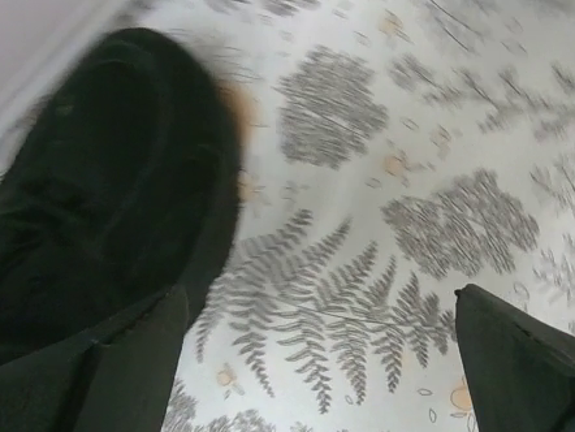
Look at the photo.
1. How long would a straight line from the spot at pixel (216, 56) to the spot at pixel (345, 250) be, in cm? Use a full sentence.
The vector from the spot at pixel (216, 56) to the spot at pixel (345, 250) has a length of 12.6 cm.
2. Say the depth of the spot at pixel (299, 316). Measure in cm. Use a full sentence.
The spot at pixel (299, 316) is at a depth of 26.4 cm.
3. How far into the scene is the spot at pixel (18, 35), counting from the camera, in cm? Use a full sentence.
The spot at pixel (18, 35) appears at a camera distance of 24.9 cm.
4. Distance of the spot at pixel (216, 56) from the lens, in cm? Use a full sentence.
In this image, the depth of the spot at pixel (216, 56) is roughly 28.2 cm.
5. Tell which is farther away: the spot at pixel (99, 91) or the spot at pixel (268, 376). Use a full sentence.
As for the spot at pixel (99, 91) and the spot at pixel (268, 376), the farther away is the spot at pixel (268, 376).
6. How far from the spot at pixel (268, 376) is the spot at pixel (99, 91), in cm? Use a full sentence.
The segment joining the spot at pixel (99, 91) and the spot at pixel (268, 376) has a length of 16.1 cm.
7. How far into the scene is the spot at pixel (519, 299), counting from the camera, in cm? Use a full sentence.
The depth of the spot at pixel (519, 299) is 24.1 cm.
